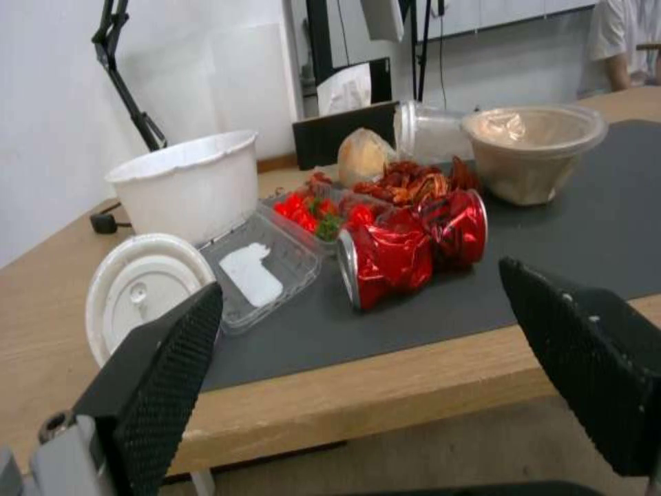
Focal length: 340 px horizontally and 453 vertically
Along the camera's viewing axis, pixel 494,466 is 99 cm out.
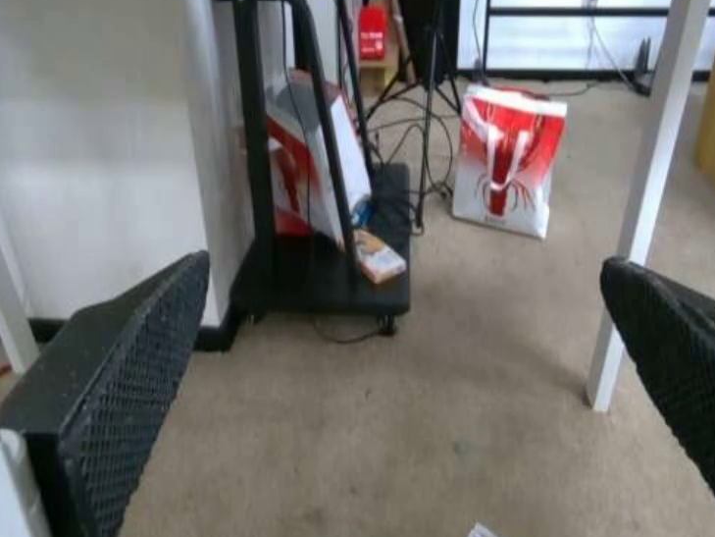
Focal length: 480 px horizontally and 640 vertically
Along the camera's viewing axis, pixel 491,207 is 147 cm out.
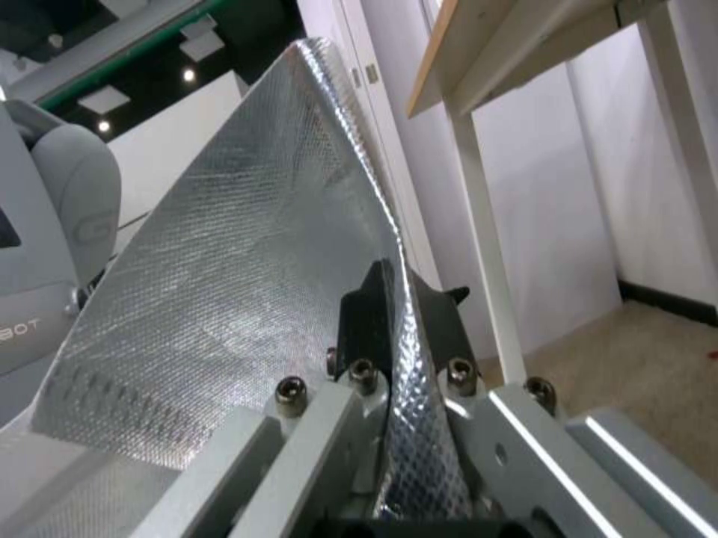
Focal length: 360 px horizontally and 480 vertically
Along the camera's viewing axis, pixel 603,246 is 127 cm out.
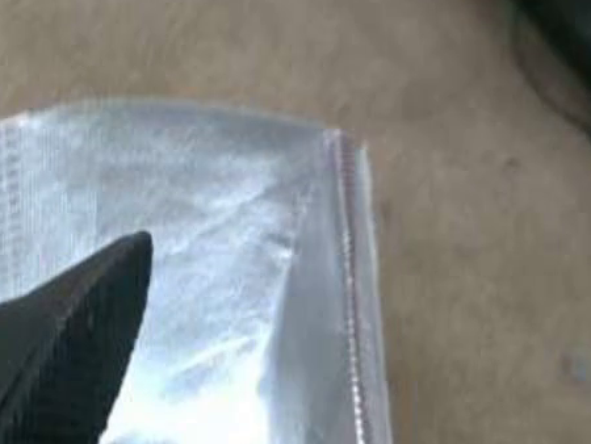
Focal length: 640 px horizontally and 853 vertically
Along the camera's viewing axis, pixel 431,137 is 71 cm out.
